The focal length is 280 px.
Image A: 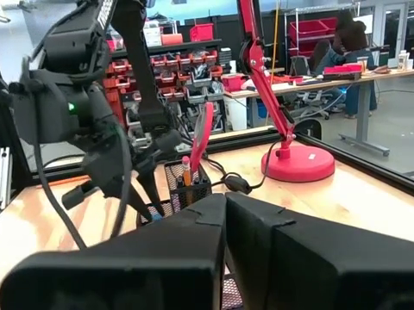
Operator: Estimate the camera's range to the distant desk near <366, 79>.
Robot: 235 cm
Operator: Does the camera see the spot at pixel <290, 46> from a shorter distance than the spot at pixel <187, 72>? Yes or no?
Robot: no
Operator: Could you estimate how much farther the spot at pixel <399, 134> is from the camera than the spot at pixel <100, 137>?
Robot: 270 cm
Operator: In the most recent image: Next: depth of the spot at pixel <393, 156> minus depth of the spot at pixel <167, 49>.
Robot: 45 cm
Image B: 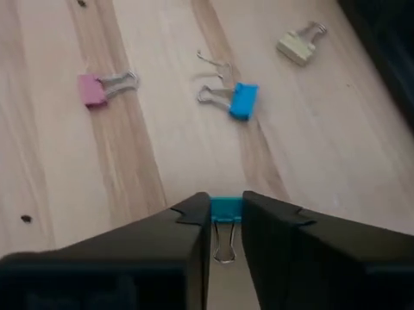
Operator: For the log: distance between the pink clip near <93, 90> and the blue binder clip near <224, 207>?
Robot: 7 cm
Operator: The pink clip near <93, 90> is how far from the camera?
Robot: 11 cm
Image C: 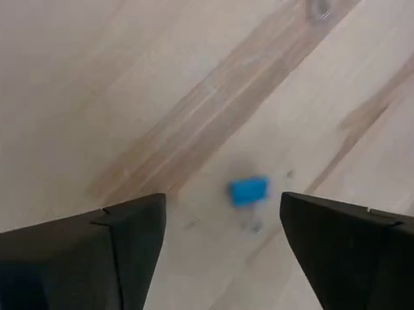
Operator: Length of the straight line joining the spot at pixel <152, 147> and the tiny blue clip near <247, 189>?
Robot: 4 cm
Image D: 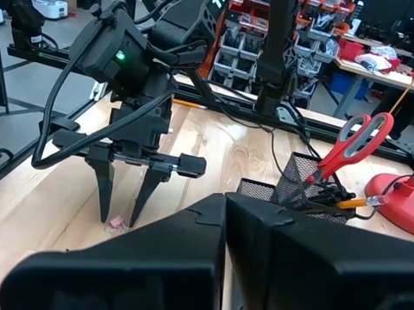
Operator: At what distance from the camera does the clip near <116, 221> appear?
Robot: 33 cm
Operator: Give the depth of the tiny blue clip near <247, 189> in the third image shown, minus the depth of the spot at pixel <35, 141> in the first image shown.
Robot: -17 cm
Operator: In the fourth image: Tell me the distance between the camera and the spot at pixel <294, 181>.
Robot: 36 cm
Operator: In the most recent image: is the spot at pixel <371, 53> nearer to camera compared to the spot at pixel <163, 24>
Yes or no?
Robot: no
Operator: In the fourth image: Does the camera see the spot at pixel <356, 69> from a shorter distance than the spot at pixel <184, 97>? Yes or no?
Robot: no
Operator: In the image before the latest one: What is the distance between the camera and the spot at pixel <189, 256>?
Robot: 11 cm
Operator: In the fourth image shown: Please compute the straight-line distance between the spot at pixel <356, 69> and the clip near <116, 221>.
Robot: 209 cm
